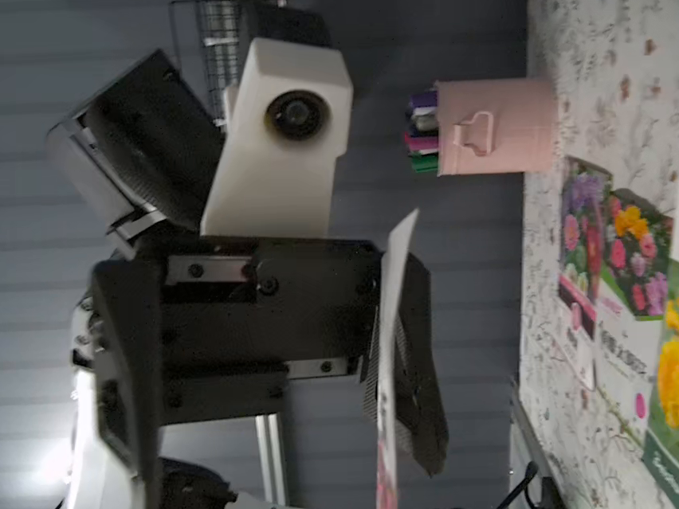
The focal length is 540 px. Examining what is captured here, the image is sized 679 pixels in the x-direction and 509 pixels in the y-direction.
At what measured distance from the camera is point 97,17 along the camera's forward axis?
71.9 cm

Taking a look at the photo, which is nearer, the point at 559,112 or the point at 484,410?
the point at 559,112

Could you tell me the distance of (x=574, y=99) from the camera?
45.0 centimetres

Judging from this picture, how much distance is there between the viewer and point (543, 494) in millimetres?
561

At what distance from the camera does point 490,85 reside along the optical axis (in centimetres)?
52.4

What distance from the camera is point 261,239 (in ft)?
0.698

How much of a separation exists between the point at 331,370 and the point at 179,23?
1.957ft

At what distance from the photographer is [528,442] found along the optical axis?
0.650m

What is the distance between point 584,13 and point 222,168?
35.7 centimetres

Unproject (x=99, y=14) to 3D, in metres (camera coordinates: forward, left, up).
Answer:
(0.718, 0.291, 0.275)

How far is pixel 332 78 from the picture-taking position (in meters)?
0.169

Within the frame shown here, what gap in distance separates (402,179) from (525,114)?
0.813ft

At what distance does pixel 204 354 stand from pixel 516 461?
69.6 centimetres

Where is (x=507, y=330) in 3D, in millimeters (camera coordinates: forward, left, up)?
(763, -249, -104)

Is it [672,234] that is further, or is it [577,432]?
[577,432]

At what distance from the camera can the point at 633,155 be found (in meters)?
0.335

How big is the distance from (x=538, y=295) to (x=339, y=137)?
1.540ft

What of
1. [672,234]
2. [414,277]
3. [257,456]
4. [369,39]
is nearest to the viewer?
[414,277]

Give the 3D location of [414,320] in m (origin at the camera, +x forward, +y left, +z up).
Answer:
(0.181, -0.026, -0.021)

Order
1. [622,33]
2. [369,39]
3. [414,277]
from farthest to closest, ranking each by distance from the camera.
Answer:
[369,39]
[622,33]
[414,277]

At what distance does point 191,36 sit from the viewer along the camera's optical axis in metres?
0.706

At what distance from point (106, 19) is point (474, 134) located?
1.603 ft
